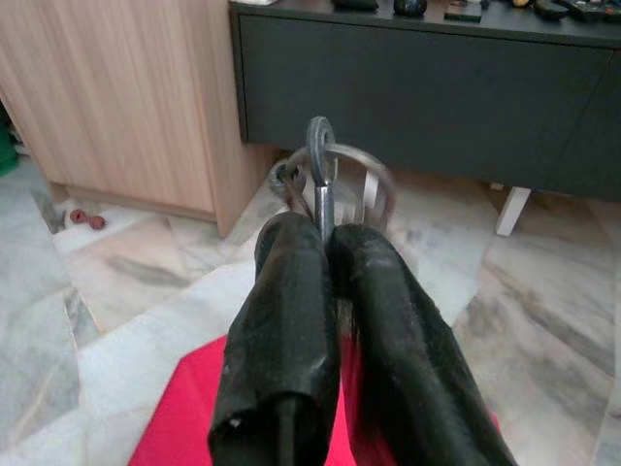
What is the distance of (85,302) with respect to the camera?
0.86 m

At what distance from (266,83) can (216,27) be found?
6.29 inches

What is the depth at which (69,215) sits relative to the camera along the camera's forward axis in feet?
3.51

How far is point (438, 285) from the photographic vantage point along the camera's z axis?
2.977 ft

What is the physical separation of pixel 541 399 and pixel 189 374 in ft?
2.29

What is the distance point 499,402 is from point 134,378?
2.245ft

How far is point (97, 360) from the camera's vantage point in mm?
757

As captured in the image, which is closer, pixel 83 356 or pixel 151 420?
pixel 151 420

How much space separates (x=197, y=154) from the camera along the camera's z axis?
0.86 meters

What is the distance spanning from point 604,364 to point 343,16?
878mm

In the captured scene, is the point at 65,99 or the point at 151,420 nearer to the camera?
the point at 151,420

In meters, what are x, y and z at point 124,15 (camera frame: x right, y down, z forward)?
(-0.338, -0.396, 0.700)

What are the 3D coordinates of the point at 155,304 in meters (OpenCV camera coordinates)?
(-0.342, 0.162, 0.856)

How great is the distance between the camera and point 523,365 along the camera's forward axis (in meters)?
0.76

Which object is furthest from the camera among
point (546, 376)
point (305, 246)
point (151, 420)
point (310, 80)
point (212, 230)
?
point (212, 230)

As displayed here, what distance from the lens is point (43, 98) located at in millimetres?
882

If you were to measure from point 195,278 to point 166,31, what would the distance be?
0.52 metres

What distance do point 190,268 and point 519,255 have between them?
82.8cm

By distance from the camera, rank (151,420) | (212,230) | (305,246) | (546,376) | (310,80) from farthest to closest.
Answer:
(212,230), (310,80), (546,376), (151,420), (305,246)

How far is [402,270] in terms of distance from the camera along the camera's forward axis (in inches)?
2.73

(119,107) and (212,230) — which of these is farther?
(212,230)

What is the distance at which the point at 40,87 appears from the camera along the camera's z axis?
0.86 m

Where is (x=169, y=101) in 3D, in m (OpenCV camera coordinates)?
(-0.290, -0.269, 0.795)
